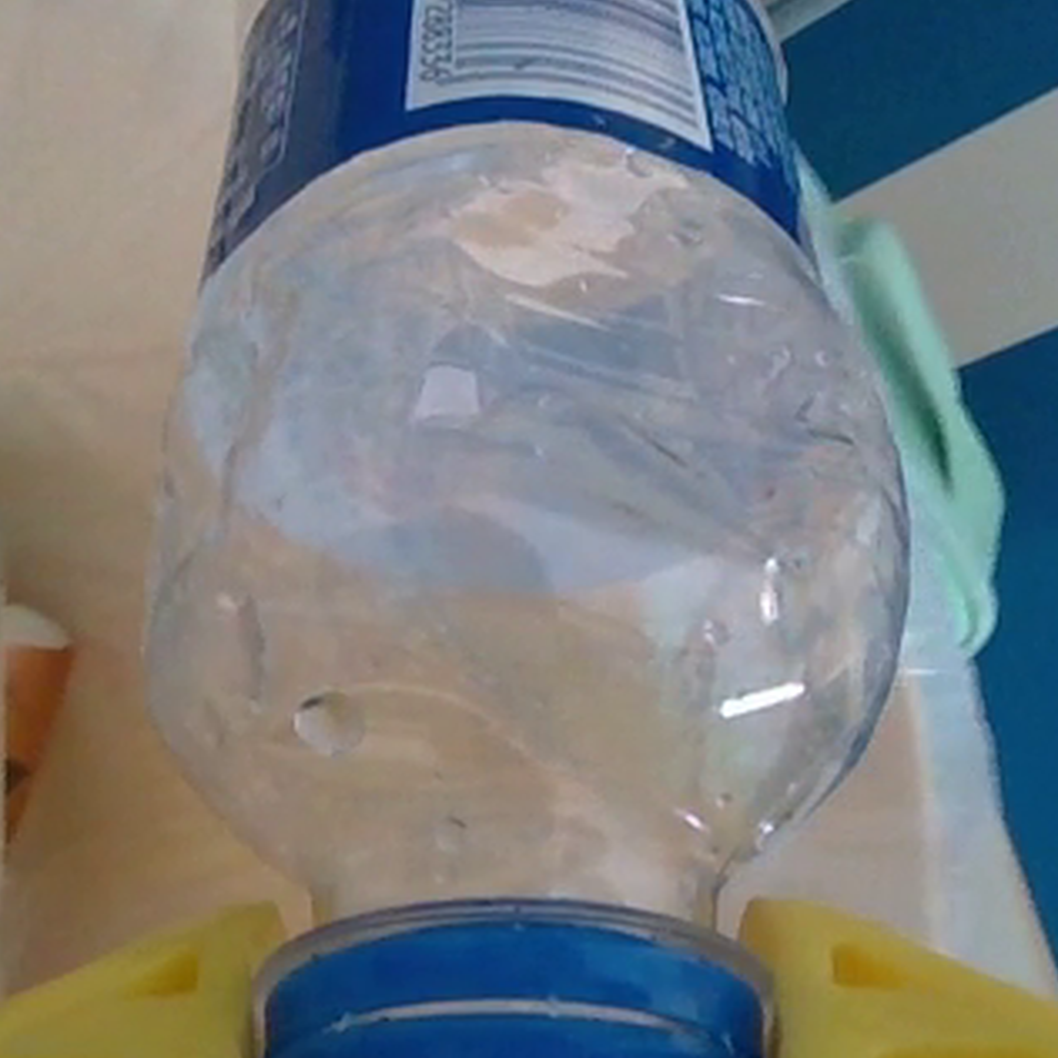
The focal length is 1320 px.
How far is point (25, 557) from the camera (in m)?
0.373
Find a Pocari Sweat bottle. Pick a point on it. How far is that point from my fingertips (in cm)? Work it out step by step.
Where the fingertips would meet: pixel (516, 987), depth ≈ 9.4 cm
Pocari Sweat bottle: pixel (527, 567), depth ≈ 8.2 cm
Forward = object depth − fingertip depth = 8.2 − 9.4 = -1.2 cm
Right of the fingertips ≈ 0.0 cm
Down from the fingertips ≈ -3.1 cm
Straight-line distance = √(forward² + right² + down²) = √((-1.2)² + 0.0² + (-3.1)²) = 3.3 cm
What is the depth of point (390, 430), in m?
0.088
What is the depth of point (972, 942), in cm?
22.1
